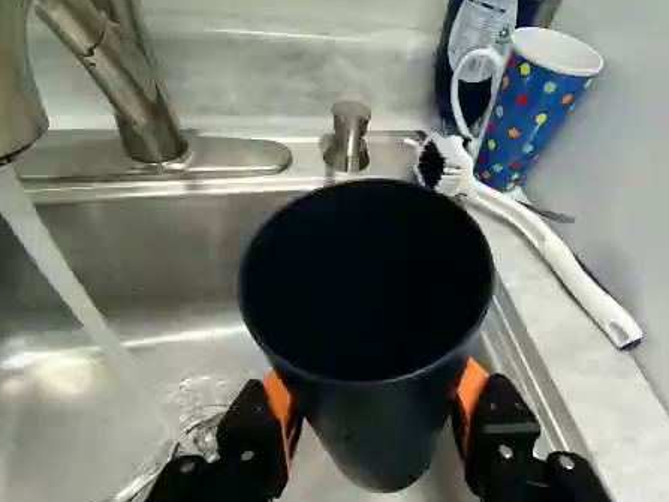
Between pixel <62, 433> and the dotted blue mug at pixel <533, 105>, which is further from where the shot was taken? pixel <62, 433>
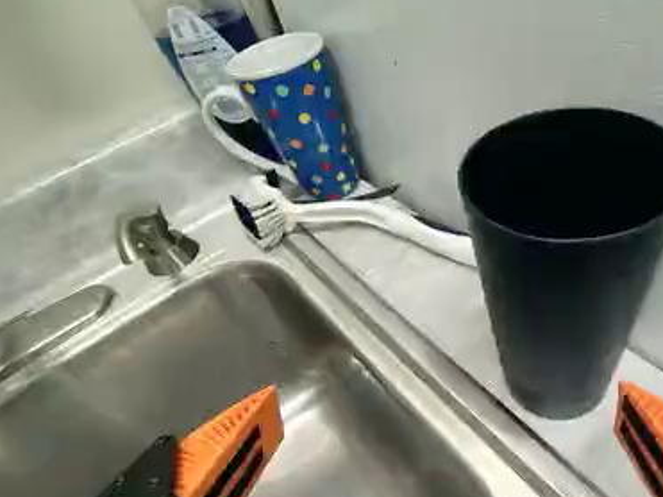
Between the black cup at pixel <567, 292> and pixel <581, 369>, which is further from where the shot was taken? pixel <581, 369>
